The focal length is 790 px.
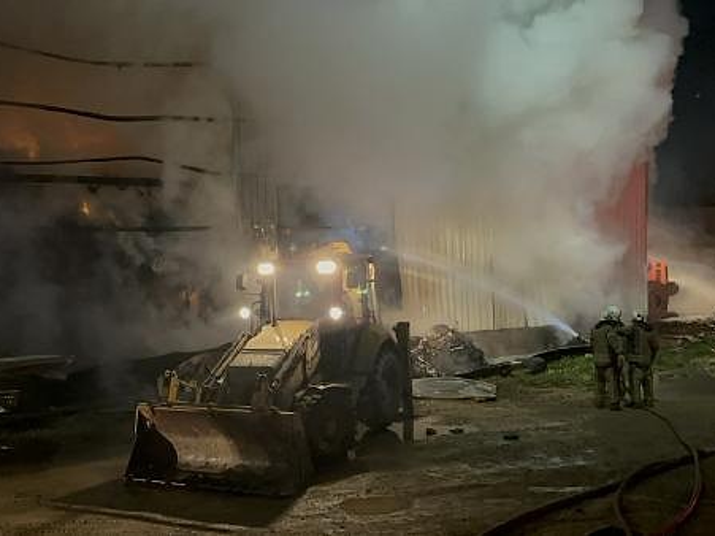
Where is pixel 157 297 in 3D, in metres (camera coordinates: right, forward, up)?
(-3.57, 13.97, -0.52)

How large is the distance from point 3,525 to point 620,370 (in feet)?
25.1

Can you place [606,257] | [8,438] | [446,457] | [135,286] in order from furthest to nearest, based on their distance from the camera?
[606,257], [135,286], [8,438], [446,457]

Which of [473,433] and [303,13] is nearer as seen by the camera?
[473,433]

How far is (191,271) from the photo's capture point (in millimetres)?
14256

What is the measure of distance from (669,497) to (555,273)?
10.3 metres

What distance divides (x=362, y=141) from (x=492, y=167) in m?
3.26

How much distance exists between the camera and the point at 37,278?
41.9 feet

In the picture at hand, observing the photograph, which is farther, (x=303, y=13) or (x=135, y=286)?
(x=135, y=286)

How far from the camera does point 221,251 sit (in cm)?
1412

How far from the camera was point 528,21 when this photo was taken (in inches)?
537

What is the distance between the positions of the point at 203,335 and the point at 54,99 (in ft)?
15.8

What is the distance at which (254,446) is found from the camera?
7328 millimetres

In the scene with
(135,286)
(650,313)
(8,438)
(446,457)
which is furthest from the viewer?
(650,313)

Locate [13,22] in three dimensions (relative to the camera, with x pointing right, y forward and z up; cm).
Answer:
(-537, 1206, 382)

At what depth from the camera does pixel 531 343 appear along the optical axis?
1616 cm

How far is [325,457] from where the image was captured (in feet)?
26.2

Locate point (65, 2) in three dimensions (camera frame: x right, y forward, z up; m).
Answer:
(-4.68, 12.45, 4.26)

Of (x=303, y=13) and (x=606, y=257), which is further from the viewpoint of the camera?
(x=606, y=257)

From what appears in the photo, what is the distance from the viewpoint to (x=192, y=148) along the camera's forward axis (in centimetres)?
1384

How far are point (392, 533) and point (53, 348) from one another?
8.60 m

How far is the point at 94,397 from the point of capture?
1203cm

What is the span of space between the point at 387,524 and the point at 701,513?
243cm
